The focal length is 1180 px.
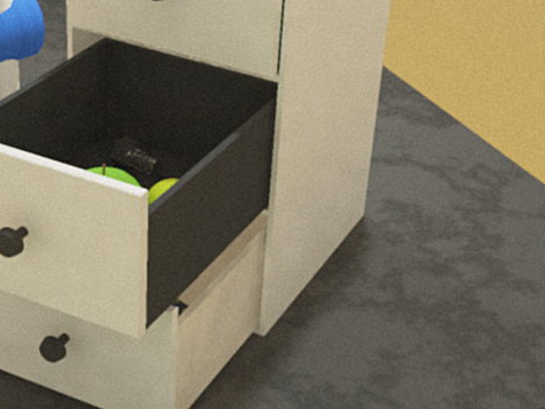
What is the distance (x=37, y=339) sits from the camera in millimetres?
1196

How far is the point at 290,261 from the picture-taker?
4.418ft

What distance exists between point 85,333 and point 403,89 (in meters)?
0.92

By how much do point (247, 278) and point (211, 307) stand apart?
87 mm

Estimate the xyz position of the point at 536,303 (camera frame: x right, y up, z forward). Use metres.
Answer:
(0.319, -0.119, 1.427)

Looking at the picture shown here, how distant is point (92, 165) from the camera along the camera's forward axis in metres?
1.30

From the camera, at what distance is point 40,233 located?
1.04 m

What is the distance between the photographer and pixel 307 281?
142.8 cm

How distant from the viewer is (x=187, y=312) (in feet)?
3.77

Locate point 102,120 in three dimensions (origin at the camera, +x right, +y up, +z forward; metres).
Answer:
(-0.194, 0.095, 1.346)

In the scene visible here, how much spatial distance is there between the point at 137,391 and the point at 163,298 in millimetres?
137

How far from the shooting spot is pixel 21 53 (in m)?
1.55

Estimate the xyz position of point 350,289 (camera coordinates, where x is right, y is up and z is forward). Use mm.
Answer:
(95, -102, 1425)

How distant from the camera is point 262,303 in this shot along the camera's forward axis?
131.2cm

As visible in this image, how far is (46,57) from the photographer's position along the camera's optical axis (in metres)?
1.94
